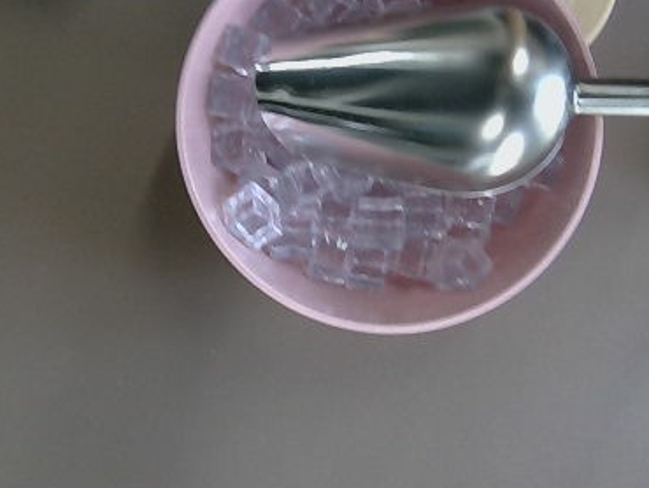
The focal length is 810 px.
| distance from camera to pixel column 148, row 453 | 46.2 cm |
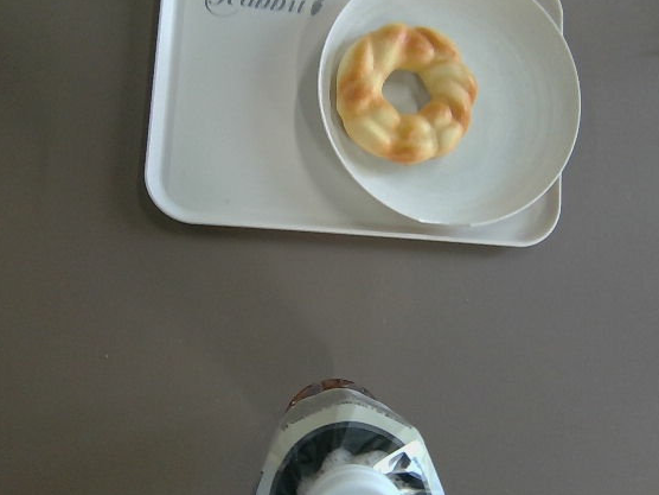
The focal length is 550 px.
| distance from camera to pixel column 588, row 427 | 42.6 cm |
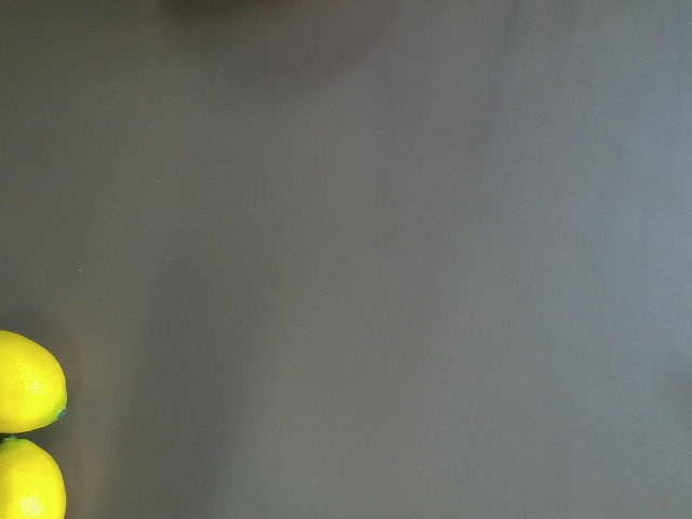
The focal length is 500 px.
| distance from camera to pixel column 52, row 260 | 40.3 cm |
